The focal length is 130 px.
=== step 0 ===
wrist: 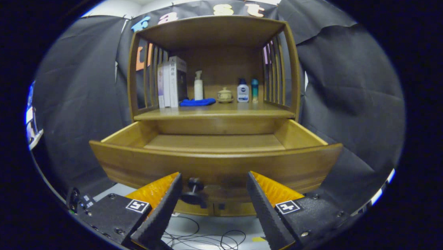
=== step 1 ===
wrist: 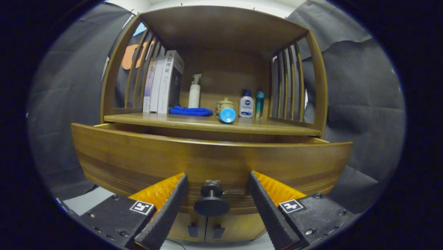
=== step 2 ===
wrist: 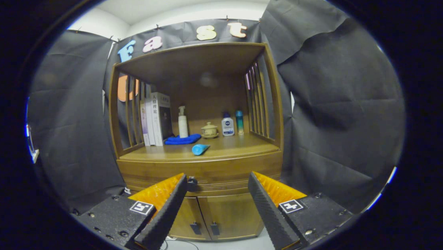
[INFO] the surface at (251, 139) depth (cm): 51.8
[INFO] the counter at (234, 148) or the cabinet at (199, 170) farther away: counter
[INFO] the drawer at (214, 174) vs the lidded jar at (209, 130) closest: drawer
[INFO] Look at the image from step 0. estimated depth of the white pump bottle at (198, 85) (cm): 61.3
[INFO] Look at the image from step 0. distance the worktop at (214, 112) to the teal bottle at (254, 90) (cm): 36.9
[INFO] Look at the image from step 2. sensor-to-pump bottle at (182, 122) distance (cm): 62.0
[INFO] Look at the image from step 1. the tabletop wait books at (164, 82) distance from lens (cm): 37.7
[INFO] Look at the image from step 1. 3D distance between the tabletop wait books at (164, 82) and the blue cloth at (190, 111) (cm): 14.8
